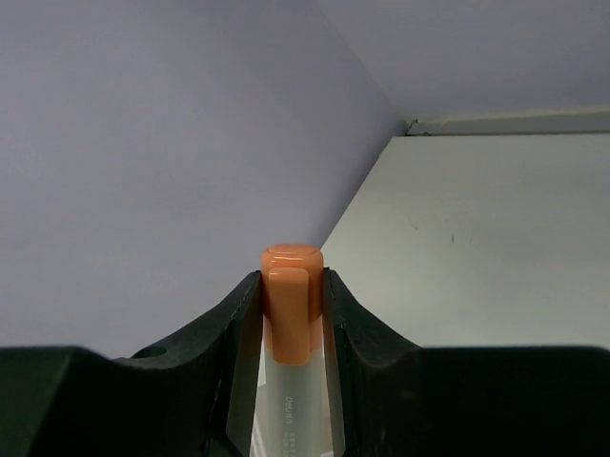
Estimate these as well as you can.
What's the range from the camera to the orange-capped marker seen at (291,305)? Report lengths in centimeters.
In camera coordinates, the orange-capped marker seen at (291,305) has a depth of 13 centimeters.
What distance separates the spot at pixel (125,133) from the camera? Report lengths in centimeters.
The spot at pixel (125,133) lies at roughly 39 centimeters from the camera.
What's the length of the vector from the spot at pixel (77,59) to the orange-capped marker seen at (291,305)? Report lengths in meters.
The distance of the spot at pixel (77,59) from the orange-capped marker seen at (291,305) is about 0.36 meters.
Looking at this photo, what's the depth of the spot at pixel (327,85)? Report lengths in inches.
The spot at pixel (327,85) appears at a camera distance of 20 inches.
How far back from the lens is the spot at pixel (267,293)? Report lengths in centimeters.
Measured from the camera, the spot at pixel (267,293) is 13 centimeters away.
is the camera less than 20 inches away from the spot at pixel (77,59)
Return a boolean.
True
